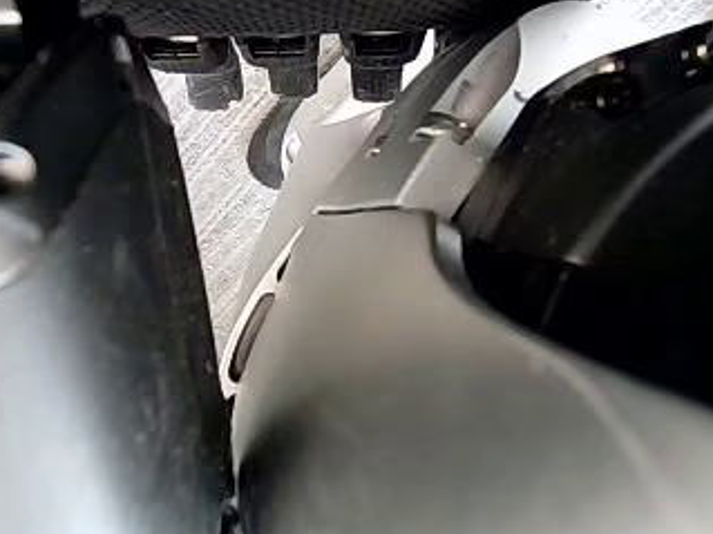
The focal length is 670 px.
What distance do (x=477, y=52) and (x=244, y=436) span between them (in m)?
0.065

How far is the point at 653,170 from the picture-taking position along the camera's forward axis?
0.248 ft

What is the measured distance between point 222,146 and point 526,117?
60.4 centimetres

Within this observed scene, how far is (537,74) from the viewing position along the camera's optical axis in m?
0.093

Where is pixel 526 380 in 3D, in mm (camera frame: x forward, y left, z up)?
(55, -14, -9)

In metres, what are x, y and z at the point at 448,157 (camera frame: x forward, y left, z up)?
(0.091, -0.012, 0.015)

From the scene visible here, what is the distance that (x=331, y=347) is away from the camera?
2.93 inches

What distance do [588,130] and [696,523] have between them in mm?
50

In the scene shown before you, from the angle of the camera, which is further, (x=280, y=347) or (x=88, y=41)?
(x=280, y=347)

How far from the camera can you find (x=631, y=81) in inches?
3.32

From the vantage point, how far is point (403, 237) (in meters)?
0.081

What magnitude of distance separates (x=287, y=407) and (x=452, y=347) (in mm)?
22

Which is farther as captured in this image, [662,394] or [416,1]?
[416,1]

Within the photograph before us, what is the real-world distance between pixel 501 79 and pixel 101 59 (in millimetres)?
61

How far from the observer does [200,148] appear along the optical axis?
66.6 cm

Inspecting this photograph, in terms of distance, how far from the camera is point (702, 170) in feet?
0.248

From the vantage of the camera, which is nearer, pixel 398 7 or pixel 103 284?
pixel 103 284

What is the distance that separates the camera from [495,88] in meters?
0.095

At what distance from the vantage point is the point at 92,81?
0.049 m

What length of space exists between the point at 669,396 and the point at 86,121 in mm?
46

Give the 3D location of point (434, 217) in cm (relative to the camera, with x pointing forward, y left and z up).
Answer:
(8.2, -1.0, 0.6)
